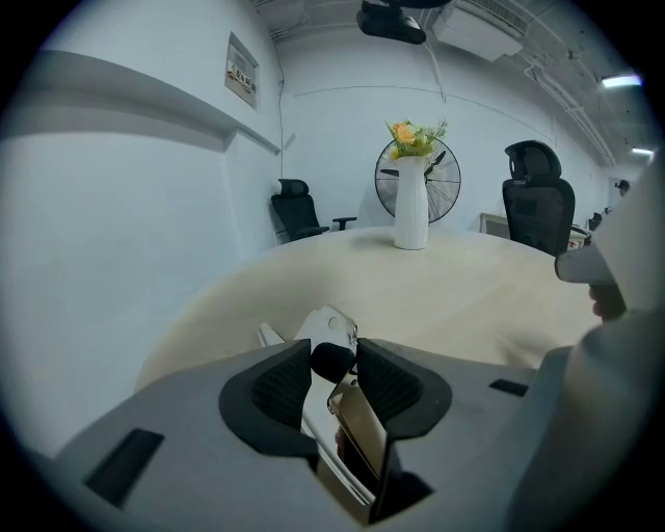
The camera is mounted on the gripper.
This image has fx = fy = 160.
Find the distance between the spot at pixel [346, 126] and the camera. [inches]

The depth is 50.6 inches.

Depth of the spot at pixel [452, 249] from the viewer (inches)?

I'd say 14.8 inches.

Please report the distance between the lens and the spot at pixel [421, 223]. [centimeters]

Somewhere near 37.3 centimeters.

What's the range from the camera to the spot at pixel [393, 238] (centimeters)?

53.3 centimeters or so.

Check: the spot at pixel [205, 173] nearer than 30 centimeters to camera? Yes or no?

no

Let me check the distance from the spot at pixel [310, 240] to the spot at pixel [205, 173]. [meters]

They're about 0.746 meters apart.

